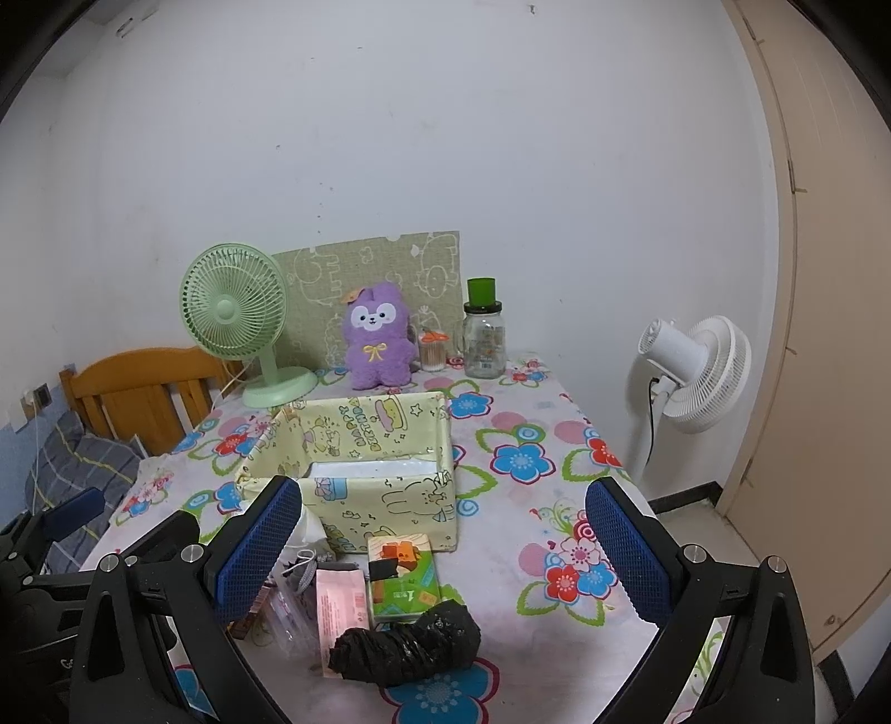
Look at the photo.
If someone said the green desk fan is to the right of the green lid in this photo, would they be wrong?
Answer: yes
If the wrist turned the camera away from the green desk fan, would it be turning right or left?
Answer: right
To touch the green lid and then the pink packet @ (341, 599), should the gripper travel to the left or right?
Answer: left
